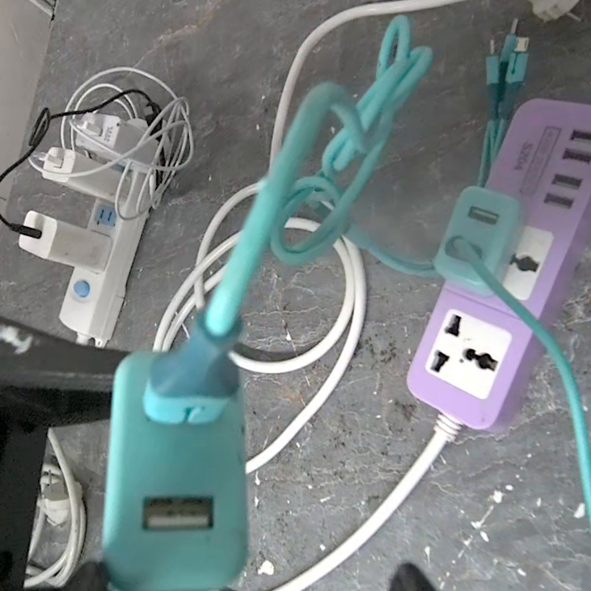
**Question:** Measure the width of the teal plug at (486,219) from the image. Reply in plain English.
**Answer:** In reality, the teal plug at (486,219) is 29 millimeters wide.

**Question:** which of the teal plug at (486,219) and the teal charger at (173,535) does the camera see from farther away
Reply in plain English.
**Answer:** Given the teal plug at (486,219) and the teal charger at (173,535), the farther one from the lens is the teal plug.

